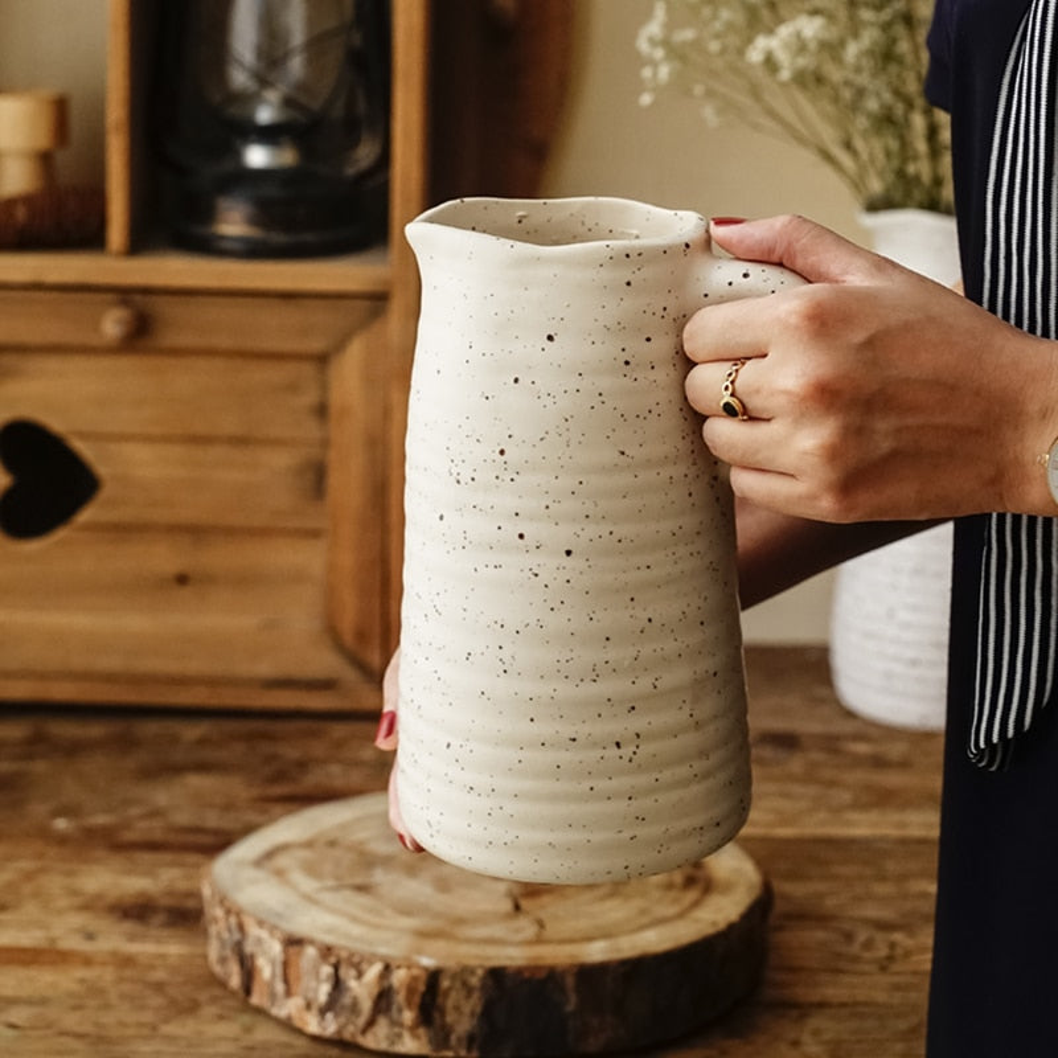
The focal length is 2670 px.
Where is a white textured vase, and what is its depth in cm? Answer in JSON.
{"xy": [566, 548], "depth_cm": 87.4}
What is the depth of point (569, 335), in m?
0.860
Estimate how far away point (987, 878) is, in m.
0.981
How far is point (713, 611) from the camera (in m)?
0.914
